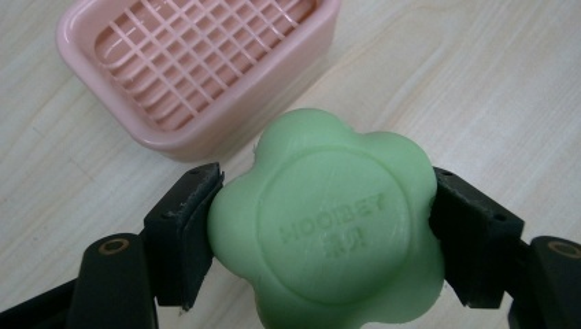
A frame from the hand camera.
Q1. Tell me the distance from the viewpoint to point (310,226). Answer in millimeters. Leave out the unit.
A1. 73

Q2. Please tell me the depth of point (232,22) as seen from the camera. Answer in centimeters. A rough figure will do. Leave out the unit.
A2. 16

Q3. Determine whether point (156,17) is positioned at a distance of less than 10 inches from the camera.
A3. yep

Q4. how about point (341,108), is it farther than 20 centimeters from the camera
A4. nope

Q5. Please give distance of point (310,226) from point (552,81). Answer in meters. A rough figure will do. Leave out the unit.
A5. 0.19

